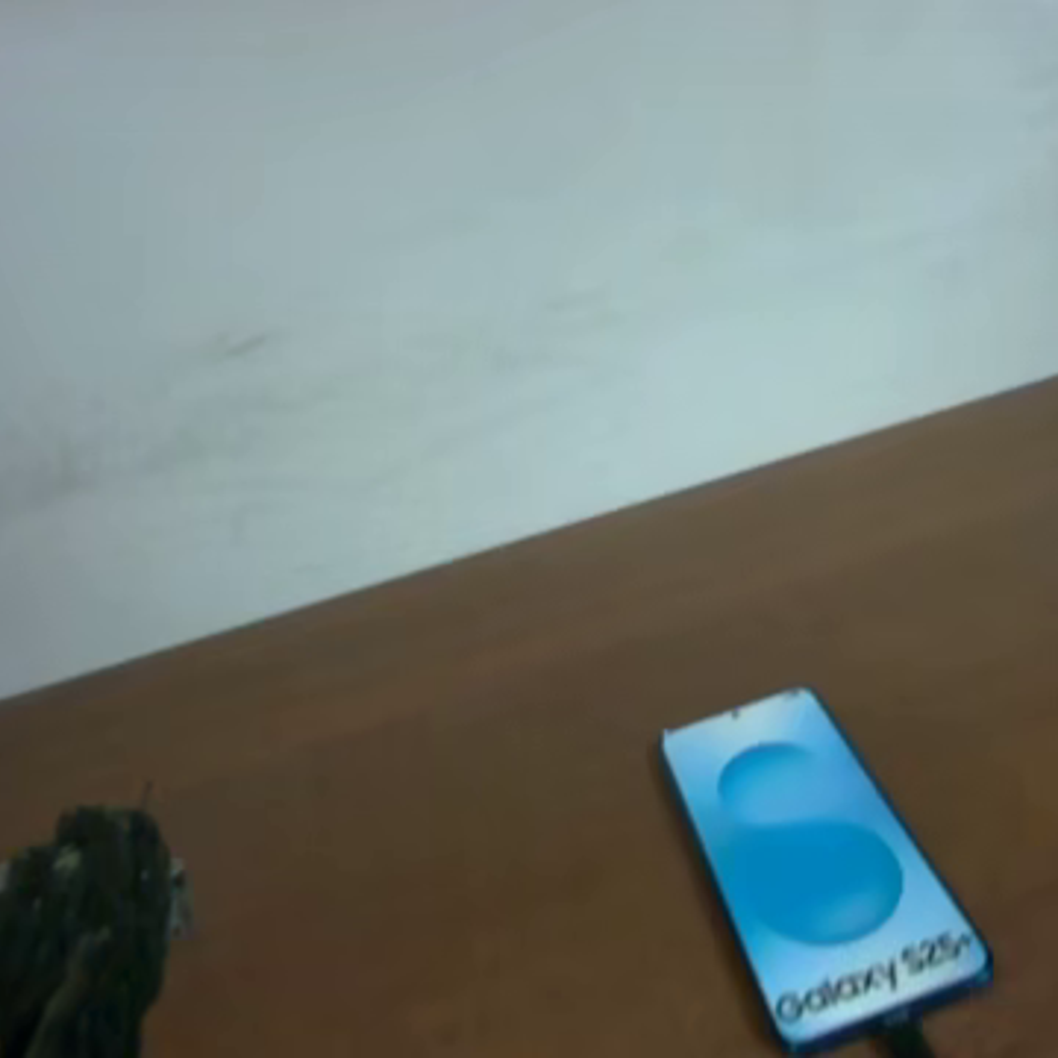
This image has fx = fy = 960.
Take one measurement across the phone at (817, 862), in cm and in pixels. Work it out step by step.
Real size ≈ 7.3 cm
Endpoints: (724, 900), (904, 827)
Size in pixels = √((904 - 724)² + (900 - 827)²) = 194 px
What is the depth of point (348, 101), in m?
0.50
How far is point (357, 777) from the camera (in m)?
0.46
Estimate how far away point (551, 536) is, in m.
0.63
